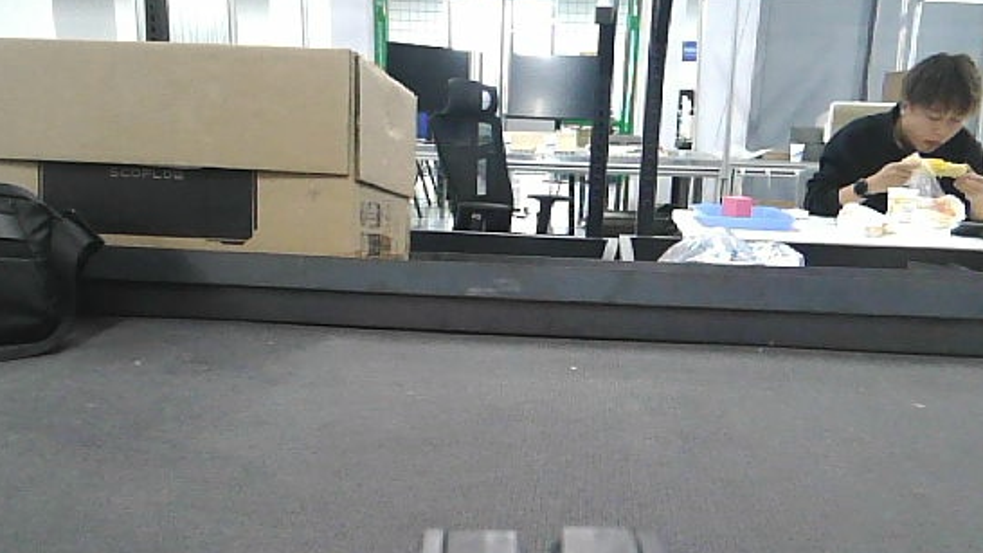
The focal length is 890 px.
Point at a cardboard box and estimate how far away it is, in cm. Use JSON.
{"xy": [189, 146], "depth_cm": 93.0}
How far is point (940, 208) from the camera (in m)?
2.144
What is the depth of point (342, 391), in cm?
74.2
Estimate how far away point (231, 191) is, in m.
0.938
